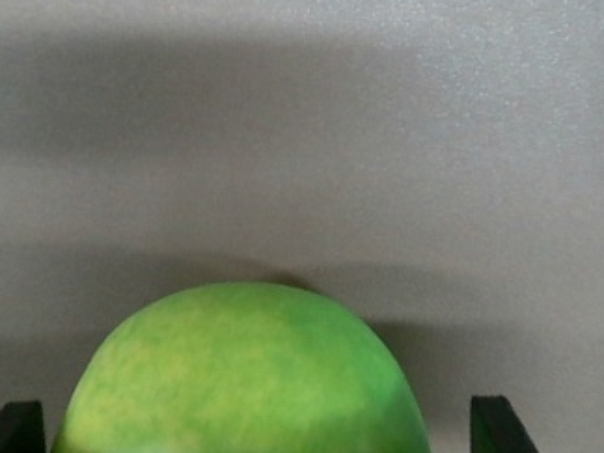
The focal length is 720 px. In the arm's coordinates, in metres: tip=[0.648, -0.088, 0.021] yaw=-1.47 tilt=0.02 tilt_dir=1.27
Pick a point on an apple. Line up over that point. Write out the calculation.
Apple: pixel (241, 450)
Going straight down, the gripper lands at: (259, 412)
Error right in the image ≈ 0.000 m
Error up in the image ≈ 0.012 m (as if seen from straight overhead; perspective puts the point's pixel below the landing spot)
Image right, in the arm's axes = (cos(yaw), sin(yaw)) = (cos(-1.47), sin(-1.47)) = (0.101, -0.995)
Image up, in the arm's axes = (-sin(yaw), cos(yaw)) = (0.995, 0.101)
Move = error right × image right + error up × image up = 0.000 × (0.101, -0.995) + 0.012 × (0.995, 0.101) = (0.012, 0.001) m
Target = tip + move = (0.648, -0.088) + (0.012, 0.001) = (0.660, -0.087) m
Distance to move = √(0.012² + 0.001²) = 0.012 m
Lined up before moving (within 0.02 m)? 0.012 < 0.02, so yes
